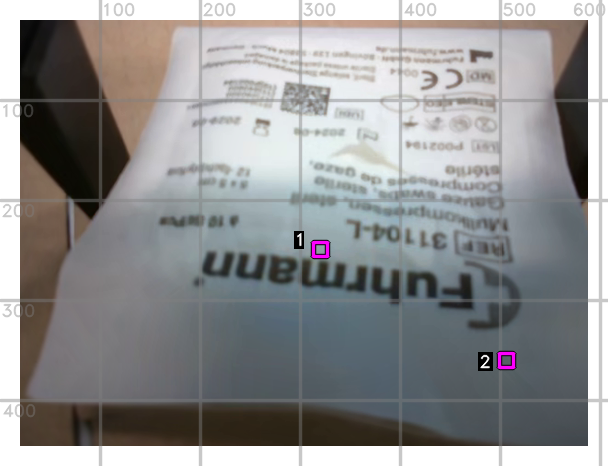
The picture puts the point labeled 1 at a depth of 0.08 metres.
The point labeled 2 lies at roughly 0.07 metres from the camera.
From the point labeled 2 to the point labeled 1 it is 0.03 metres.
